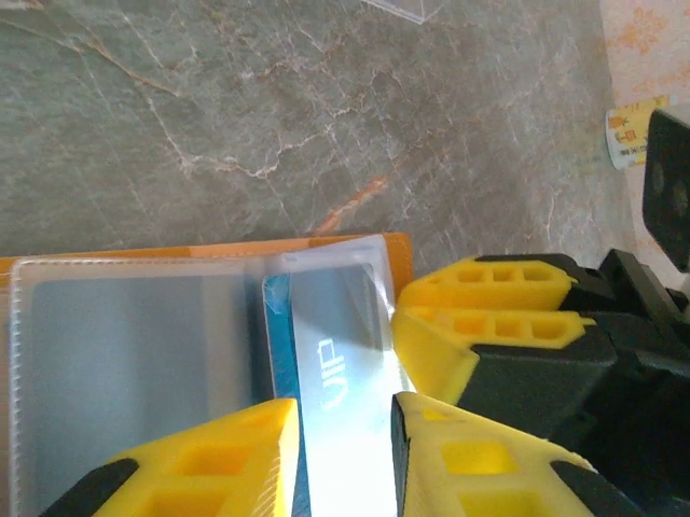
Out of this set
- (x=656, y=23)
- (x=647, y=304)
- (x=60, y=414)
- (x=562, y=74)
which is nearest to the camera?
(x=60, y=414)

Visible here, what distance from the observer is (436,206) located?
211mm

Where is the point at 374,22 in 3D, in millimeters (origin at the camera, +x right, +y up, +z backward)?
(16, 106, -188)

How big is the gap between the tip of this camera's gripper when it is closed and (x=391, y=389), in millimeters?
65

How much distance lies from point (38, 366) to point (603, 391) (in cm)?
14.6

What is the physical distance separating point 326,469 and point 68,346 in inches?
3.16

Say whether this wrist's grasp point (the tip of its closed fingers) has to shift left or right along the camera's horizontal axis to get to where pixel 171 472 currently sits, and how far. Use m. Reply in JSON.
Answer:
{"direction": "left", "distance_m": 0.026}

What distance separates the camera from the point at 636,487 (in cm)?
12.0

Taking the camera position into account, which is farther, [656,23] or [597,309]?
[656,23]

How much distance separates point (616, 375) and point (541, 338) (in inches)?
0.86

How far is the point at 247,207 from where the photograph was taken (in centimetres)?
13.2

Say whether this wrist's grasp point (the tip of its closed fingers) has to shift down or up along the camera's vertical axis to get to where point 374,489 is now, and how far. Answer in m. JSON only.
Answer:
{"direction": "down", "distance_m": 0.044}

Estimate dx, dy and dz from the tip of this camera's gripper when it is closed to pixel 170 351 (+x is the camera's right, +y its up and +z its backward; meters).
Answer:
(-0.045, 0.011, -0.017)

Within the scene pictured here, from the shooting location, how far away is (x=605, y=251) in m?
0.444

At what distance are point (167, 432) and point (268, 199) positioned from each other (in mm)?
74

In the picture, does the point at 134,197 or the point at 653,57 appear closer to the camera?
the point at 134,197

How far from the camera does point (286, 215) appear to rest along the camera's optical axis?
14.3 centimetres

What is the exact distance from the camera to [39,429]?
89 millimetres

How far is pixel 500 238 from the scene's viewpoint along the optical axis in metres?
0.261

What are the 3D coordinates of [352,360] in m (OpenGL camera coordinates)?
(0.004, -0.033, -0.140)

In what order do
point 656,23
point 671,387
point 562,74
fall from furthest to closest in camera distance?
point 656,23 > point 562,74 > point 671,387

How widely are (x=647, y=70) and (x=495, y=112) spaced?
1.468 ft

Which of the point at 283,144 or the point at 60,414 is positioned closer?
the point at 60,414

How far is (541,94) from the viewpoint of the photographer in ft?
1.126

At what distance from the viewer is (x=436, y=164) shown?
0.215 meters

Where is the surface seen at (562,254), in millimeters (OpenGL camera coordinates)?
(90, 2, -170)

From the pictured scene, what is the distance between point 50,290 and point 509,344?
0.401ft
